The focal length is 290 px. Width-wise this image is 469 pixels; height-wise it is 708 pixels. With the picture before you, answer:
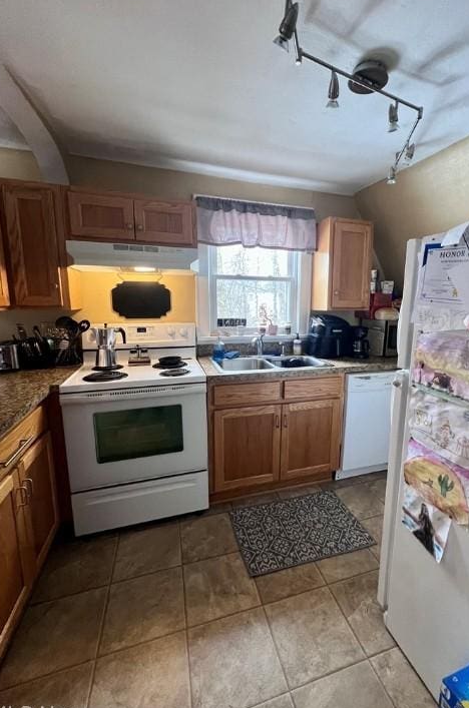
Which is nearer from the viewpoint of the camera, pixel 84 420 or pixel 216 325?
pixel 84 420

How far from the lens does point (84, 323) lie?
7.05 feet

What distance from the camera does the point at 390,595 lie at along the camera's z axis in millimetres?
1261

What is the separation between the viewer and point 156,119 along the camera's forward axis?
175cm

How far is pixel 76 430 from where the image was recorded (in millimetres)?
1711

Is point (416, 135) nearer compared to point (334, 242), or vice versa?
point (416, 135)

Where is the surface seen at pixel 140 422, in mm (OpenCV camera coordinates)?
(-586, 428, 1831)

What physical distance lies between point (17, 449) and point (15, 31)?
1725mm

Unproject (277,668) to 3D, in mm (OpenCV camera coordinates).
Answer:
(173, 1274, 1179)

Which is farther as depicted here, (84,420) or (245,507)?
(245,507)

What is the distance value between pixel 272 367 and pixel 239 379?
50 centimetres

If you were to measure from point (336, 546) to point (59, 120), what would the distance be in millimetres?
3080

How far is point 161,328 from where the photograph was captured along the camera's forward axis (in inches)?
92.9

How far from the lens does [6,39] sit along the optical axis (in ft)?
3.99

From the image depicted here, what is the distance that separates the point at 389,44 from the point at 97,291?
2.16 meters

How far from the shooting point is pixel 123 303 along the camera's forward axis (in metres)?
2.31

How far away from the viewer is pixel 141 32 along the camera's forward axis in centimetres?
117

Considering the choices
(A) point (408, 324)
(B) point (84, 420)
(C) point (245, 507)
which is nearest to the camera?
(A) point (408, 324)

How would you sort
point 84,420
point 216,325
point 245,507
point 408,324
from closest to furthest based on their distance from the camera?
point 408,324 < point 84,420 < point 245,507 < point 216,325

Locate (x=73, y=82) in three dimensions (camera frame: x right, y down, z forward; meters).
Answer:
(-0.80, -1.35, 1.46)

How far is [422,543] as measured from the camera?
3.45 feet

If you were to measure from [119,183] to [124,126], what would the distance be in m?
0.48

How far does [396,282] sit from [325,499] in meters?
2.13
